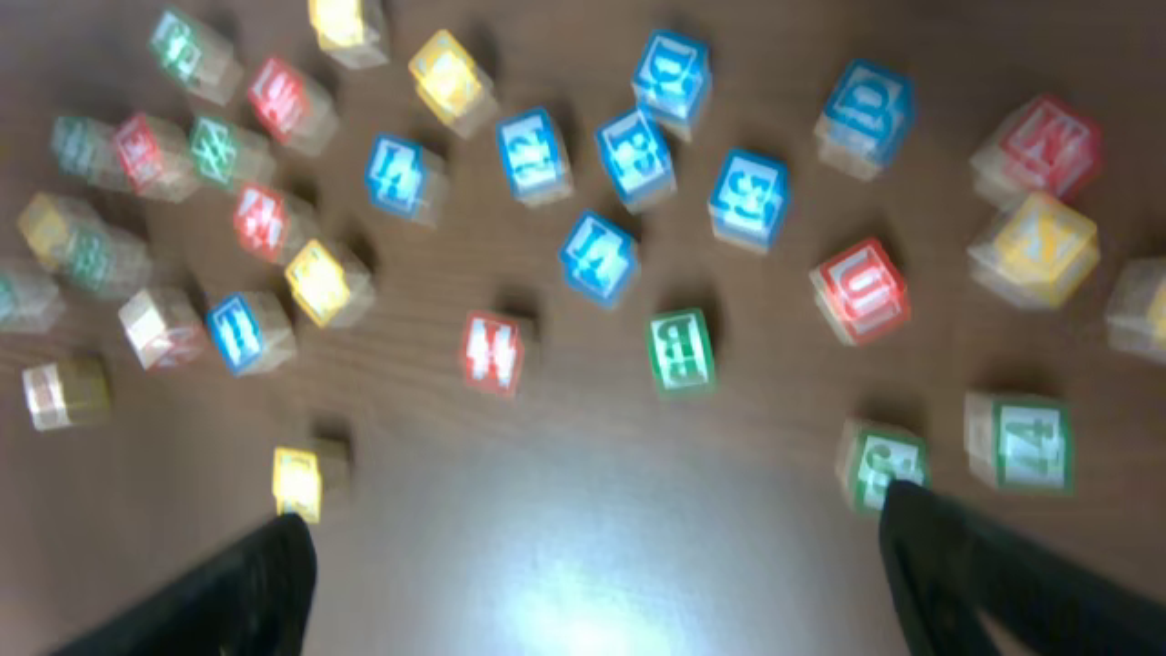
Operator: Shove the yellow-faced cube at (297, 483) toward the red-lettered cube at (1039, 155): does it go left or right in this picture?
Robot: right
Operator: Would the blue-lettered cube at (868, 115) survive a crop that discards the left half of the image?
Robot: yes
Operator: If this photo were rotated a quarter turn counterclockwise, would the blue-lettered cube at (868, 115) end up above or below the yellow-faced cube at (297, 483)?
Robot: above
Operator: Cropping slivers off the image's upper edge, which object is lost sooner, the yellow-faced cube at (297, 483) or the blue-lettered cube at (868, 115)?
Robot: the blue-lettered cube
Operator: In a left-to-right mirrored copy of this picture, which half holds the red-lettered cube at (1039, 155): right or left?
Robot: left
